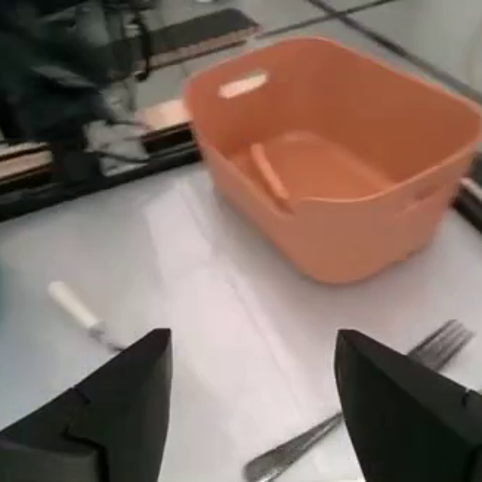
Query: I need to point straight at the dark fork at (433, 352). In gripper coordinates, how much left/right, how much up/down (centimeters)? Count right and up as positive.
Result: 16.3, -13.8
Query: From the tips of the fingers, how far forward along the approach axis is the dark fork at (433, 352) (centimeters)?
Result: 23.3
